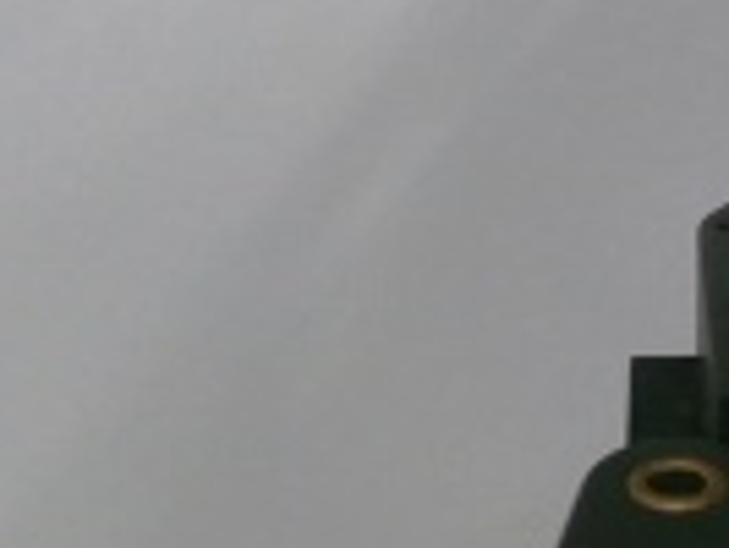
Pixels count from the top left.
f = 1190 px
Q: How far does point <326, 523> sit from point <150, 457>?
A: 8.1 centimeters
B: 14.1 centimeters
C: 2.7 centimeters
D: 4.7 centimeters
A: C
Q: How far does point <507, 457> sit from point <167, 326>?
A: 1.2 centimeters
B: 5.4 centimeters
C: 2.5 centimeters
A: B
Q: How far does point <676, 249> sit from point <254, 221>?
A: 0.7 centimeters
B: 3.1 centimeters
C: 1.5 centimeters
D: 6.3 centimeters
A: D
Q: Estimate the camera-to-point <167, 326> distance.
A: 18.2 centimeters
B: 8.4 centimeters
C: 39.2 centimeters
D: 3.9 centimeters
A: A
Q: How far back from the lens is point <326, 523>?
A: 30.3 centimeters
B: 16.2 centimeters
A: B
